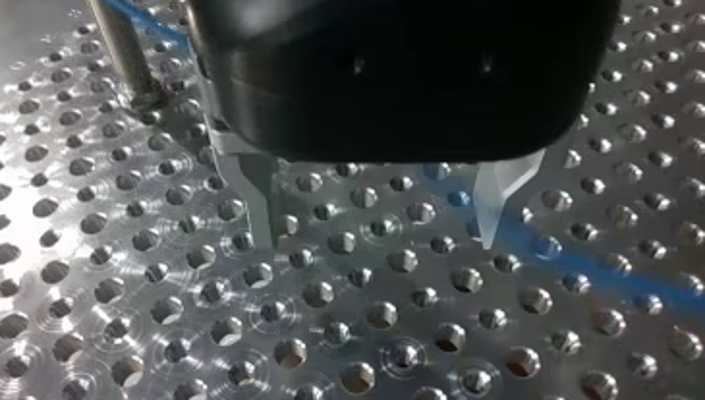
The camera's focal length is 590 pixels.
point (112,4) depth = 0.20 metres
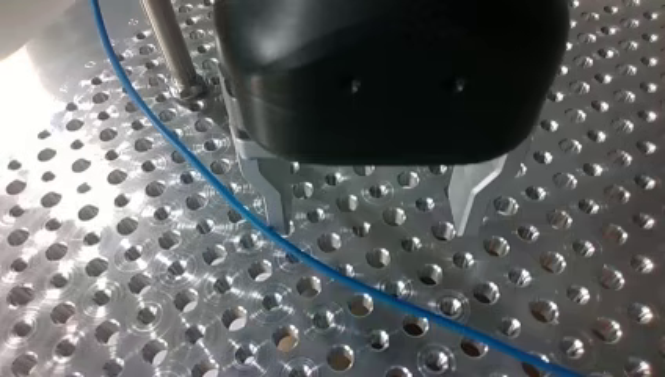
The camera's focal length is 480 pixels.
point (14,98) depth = 0.25 metres
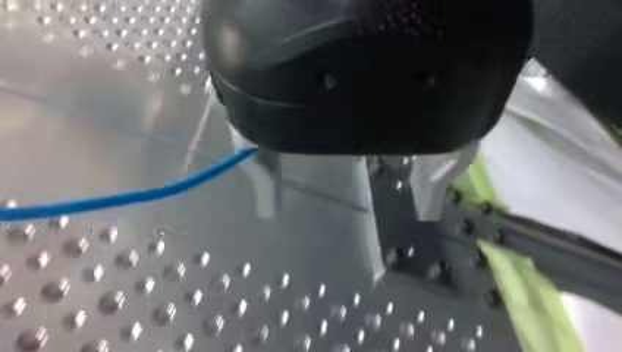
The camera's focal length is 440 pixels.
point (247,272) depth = 0.21 metres
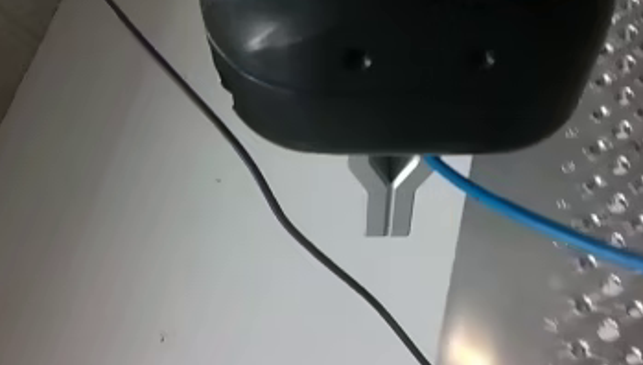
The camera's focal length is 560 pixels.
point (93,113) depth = 1.57 metres
